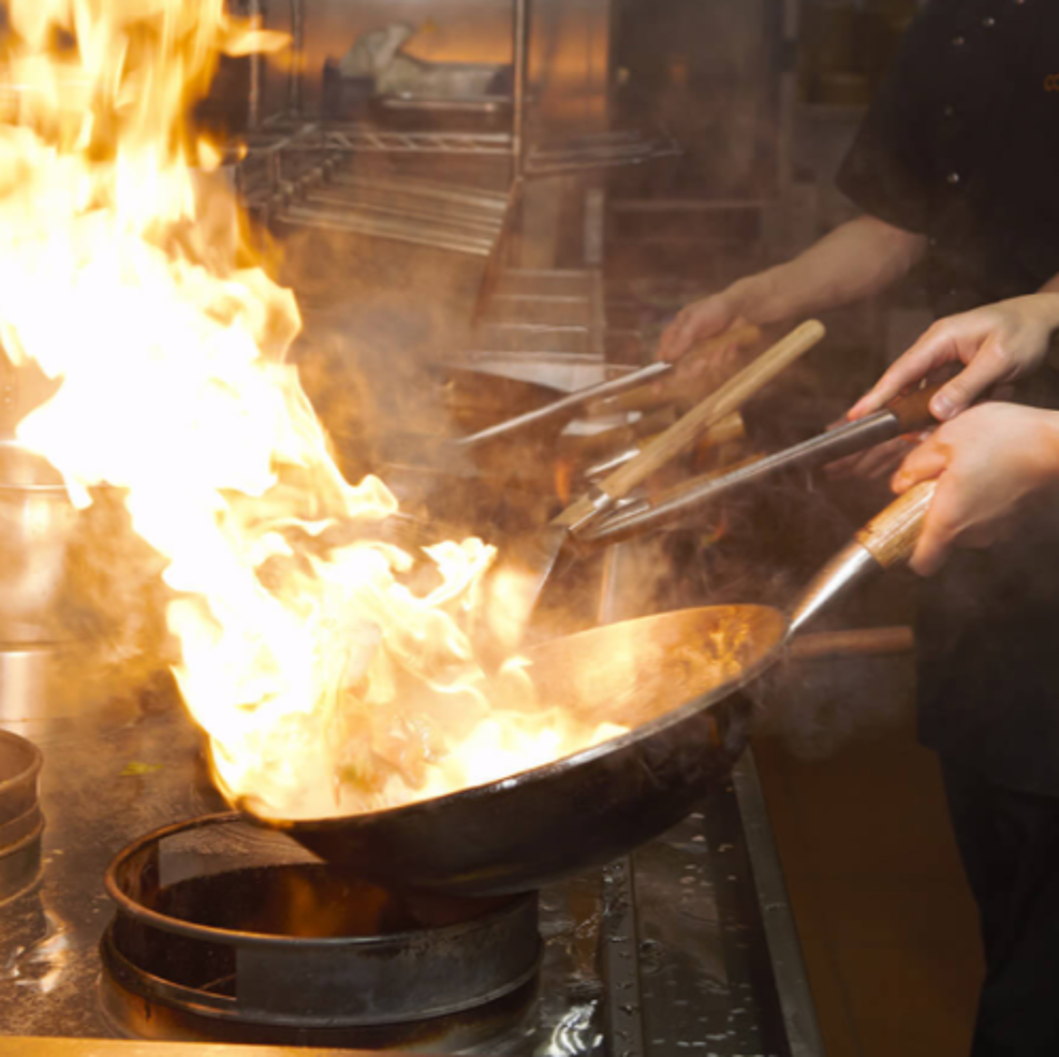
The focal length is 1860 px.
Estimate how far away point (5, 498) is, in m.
1.575
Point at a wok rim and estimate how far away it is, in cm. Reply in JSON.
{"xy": [564, 761], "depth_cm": 111.3}
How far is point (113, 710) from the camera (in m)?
1.648
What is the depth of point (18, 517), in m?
1.572
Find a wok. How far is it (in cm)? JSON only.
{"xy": [623, 769], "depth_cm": 113.5}
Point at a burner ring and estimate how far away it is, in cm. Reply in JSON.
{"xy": [306, 945], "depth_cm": 112.5}
